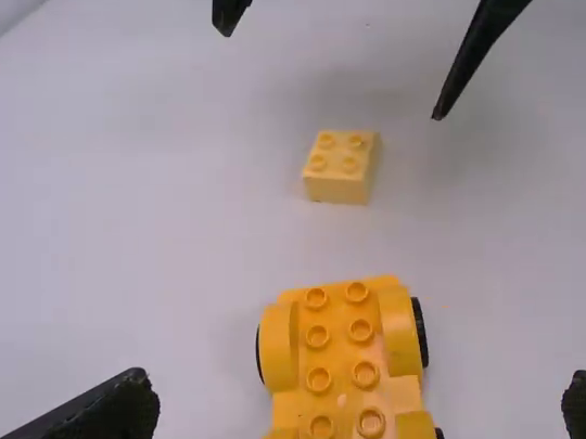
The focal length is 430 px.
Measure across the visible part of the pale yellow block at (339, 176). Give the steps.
Actual span ≈ 3.9 cm
Opposite edges: (337, 203), (345, 131)
Span in the image = √((345 - 337)² + (203 - 131)²) = 72 px
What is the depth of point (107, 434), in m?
0.078
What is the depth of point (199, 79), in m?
0.320
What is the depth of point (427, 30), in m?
0.317
